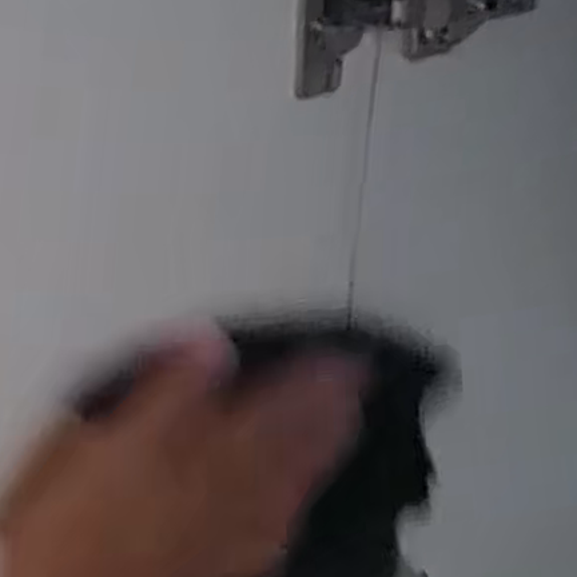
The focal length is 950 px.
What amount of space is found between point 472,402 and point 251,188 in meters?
0.204

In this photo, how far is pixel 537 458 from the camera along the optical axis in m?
0.637

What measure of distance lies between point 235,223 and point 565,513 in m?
0.291

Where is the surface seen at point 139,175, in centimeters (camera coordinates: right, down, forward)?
(-10.3, -7.8, 64.9)

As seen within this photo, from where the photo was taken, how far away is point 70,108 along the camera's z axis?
0.597 meters

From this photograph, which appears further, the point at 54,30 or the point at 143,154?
the point at 143,154

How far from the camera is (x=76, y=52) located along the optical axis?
0.557 meters

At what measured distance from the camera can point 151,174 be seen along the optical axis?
2.130 ft

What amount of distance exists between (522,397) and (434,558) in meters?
0.118

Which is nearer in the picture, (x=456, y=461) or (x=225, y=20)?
(x=225, y=20)

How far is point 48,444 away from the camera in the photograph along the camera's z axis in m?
0.344

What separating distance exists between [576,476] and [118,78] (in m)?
0.388

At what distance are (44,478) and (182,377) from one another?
2.41 inches

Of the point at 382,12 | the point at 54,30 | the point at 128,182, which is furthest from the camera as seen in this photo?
the point at 128,182

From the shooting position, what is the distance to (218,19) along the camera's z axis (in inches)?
21.29

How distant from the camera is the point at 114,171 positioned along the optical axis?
646mm

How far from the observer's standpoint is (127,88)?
1.928 ft

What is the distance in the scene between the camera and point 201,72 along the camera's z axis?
0.579 metres

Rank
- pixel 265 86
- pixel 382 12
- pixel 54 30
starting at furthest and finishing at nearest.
pixel 265 86 → pixel 54 30 → pixel 382 12

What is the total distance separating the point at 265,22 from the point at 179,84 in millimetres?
75

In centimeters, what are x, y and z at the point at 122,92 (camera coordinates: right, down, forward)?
(-10.5, -12.4, 59.0)

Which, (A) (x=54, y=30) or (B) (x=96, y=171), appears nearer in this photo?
(A) (x=54, y=30)

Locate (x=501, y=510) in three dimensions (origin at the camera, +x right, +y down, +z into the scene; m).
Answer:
(0.137, 0.143, 0.638)
